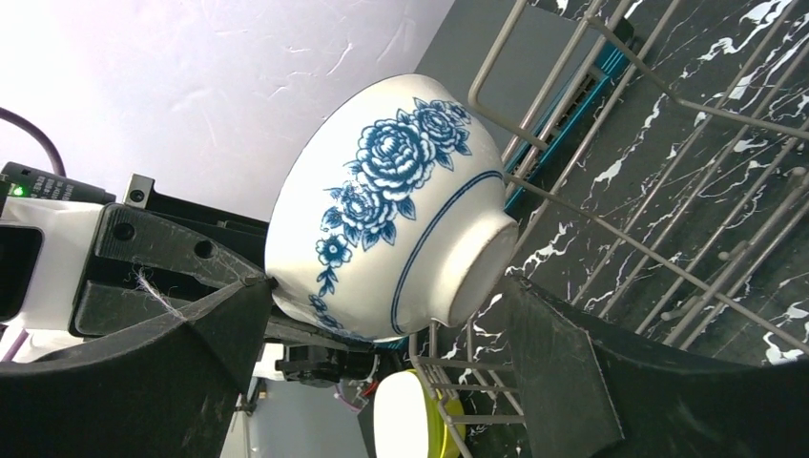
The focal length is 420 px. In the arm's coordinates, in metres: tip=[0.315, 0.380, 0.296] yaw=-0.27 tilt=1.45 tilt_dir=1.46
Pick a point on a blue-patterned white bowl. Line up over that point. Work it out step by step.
Blue-patterned white bowl: at (391, 236)
Going straight down, the gripper lands at: (694, 361)
Offset right in the image ≈ 0.020 m (as if seen from straight overhead; perspective puts the point's pixel left of the landing spot)
Offset up in the image ≈ 0.007 m
Image right, in the arm's axes = (cos(yaw), sin(yaw)) = (cos(-0.27), sin(-0.27)) = (0.964, -0.267)
Image up, in the arm's axes = (-sin(yaw), cos(yaw)) = (0.267, 0.964)
Move = offset right × image right + offset up × image up = 0.020 × (0.964, -0.267) + 0.007 × (0.267, 0.964) = (0.021, 0.001) m
Goal = tip + move = (0.315, 0.380) + (0.021, 0.001) = (0.336, 0.381) m
Length of the move = √(0.021² + 0.001²) = 0.021 m
Lined up before moving (within 0.02 m)? 0.021 ≥ 0.02, so no
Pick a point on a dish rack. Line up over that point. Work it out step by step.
Dish rack: at (742, 260)
Going straight down, the gripper lands at: (694, 361)
Offset right in the image ≈ 0.054 m
Offset up in the image ≈ 0.057 m
Image right, in the arm's axes = (cos(yaw), sin(yaw)) = (cos(-0.27), sin(-0.27)) = (0.964, -0.267)
Image up, in the arm's axes = (-sin(yaw), cos(yaw)) = (0.267, 0.964)
Move = offset right × image right + offset up × image up = 0.054 × (0.964, -0.267) + 0.057 × (0.267, 0.964) = (0.067, 0.041) m
Goal = tip + move = (0.315, 0.380) + (0.067, 0.041) = (0.382, 0.421) m
Length of the move = √(0.067² + 0.041²) = 0.079 m
Lined up before moving (within 0.02 m)? 0.079 ≥ 0.02, so no
